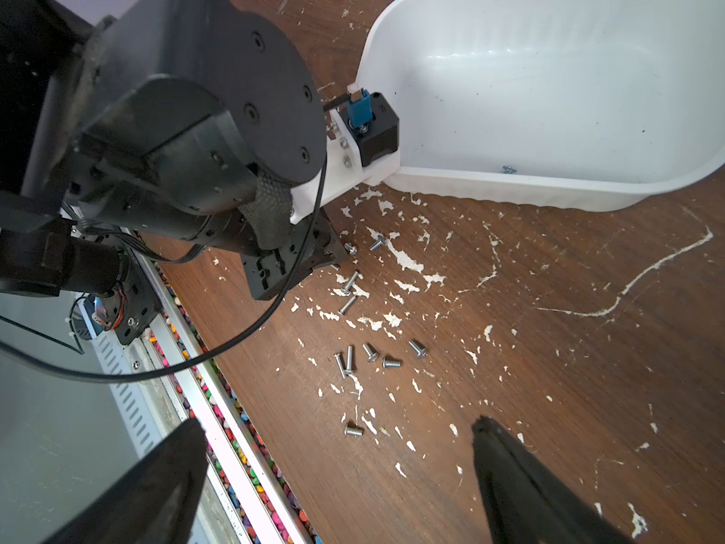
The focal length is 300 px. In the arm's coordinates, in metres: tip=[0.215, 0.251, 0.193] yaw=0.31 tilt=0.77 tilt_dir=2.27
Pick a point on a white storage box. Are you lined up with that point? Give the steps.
White storage box: pixel (601, 95)
Spot straight below the gripper: (411, 379)
Gap right in the image ≈ 0.165 m
Gap up in the image ≈ 0.217 m
Image right, in the arm's axes = (cos(yaw), sin(yaw)) = (cos(0.31), sin(0.31)) = (0.952, 0.305)
Image up, in the arm's axes = (-sin(yaw), cos(yaw)) = (-0.305, 0.952)
Move = gap right × image right + gap up × image up = 0.165 × (0.952, 0.305) + 0.217 × (-0.305, 0.952) = (0.091, 0.257) m
New position = tip + move = (0.215, 0.251) + (0.091, 0.257) = (0.306, 0.508) m
Distance to move = √(0.091² + 0.257²) = 0.273 m
Lined up (within 0.02 m)? 0.273 ≥ 0.02, so no
